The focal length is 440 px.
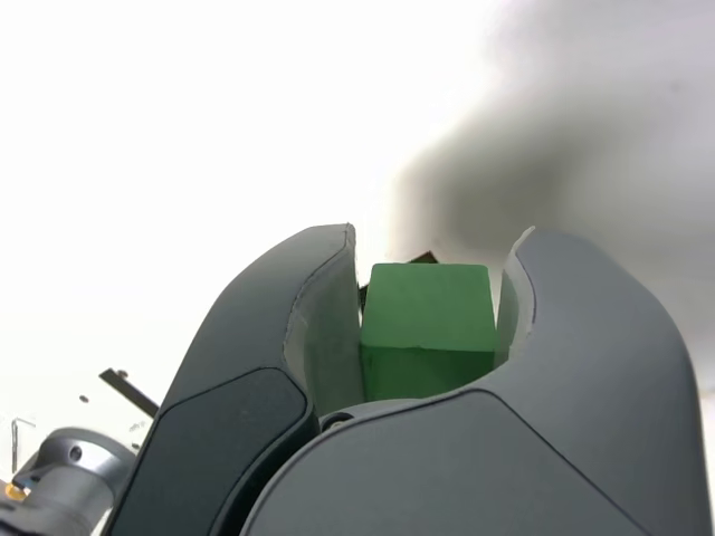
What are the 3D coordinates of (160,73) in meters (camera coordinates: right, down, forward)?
(-0.094, -0.095, 0.210)

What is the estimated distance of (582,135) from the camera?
7.59 inches

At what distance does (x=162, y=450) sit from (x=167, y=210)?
0.701ft

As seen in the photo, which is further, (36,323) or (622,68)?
(36,323)

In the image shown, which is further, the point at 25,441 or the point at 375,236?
the point at 25,441

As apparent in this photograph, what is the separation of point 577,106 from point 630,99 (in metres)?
0.02

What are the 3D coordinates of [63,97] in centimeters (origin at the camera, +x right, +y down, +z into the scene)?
(-15.2, -9.0, 22.6)

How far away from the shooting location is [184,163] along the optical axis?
0.23 metres

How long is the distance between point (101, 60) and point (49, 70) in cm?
3.1

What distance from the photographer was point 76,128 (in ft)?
0.77

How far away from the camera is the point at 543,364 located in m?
0.07

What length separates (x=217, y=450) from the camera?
6.4cm

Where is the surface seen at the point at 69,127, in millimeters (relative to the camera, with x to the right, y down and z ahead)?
(-154, -77, 235)

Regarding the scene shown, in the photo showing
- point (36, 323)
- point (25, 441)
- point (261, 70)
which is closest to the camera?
point (261, 70)

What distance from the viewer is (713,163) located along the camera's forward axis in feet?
0.62

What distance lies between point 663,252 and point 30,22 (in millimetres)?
329

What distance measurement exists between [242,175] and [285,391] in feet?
0.60

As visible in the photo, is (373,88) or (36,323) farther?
(36,323)

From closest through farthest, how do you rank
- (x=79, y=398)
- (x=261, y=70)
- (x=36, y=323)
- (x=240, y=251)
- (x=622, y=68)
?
(x=622, y=68) < (x=261, y=70) < (x=240, y=251) < (x=36, y=323) < (x=79, y=398)

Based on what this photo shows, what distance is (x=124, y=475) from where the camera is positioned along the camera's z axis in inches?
15.94

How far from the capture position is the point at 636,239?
21.5 centimetres

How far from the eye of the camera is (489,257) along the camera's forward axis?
234mm

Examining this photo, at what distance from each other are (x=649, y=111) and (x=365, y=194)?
0.427 feet
